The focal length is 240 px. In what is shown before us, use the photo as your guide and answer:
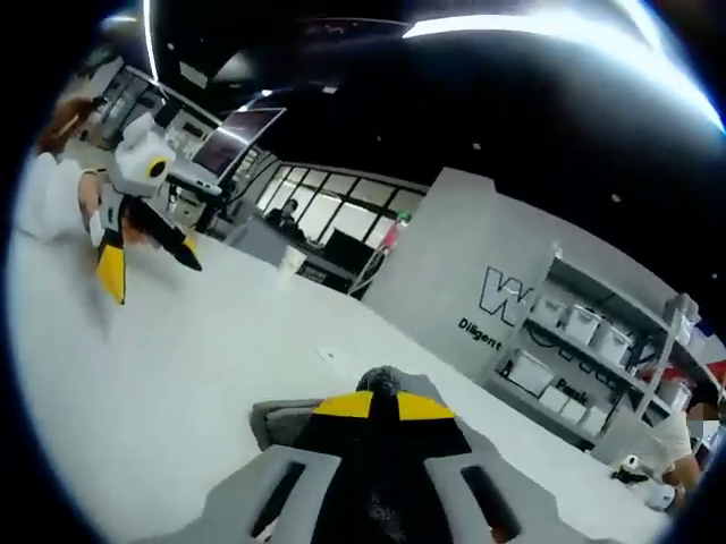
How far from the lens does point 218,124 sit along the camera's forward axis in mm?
3819

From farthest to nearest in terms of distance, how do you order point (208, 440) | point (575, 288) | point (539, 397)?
point (575, 288)
point (539, 397)
point (208, 440)

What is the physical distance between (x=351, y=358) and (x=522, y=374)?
1904 millimetres

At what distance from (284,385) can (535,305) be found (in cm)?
209.1

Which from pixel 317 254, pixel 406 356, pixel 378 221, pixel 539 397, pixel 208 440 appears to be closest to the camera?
pixel 208 440

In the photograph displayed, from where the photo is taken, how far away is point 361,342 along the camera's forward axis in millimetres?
540

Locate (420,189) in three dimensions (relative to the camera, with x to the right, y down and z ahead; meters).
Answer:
(0.719, -1.547, 3.703)

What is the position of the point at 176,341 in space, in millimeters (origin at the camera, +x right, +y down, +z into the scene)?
(-194, 56, 168)

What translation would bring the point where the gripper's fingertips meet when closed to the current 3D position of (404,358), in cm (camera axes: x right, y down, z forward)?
(6.3, 14.5, 48.8)

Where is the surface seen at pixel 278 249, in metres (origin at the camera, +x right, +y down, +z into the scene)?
(-0.981, -0.338, 2.247)

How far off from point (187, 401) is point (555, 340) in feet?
8.701

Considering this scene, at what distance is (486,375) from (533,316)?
0.599 meters

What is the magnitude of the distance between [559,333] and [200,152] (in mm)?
2282

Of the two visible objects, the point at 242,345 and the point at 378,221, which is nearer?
the point at 242,345

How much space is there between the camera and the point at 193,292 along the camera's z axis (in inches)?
10.54

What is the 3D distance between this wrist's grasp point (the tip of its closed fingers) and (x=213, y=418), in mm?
142

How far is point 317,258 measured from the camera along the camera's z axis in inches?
95.59

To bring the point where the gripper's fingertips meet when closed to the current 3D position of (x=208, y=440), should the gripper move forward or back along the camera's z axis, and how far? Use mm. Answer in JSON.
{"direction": "back", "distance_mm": 21}

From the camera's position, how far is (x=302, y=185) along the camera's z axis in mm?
5421

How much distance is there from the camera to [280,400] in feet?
0.608

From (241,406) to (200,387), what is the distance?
4.0 cm

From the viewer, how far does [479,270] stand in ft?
8.150

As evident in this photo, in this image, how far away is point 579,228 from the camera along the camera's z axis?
196.1cm

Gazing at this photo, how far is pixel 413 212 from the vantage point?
145.14 inches

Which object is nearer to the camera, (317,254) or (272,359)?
(272,359)

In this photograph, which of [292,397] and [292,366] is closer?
[292,397]

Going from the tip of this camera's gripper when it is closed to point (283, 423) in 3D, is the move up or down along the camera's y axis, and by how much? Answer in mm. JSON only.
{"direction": "down", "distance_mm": 53}
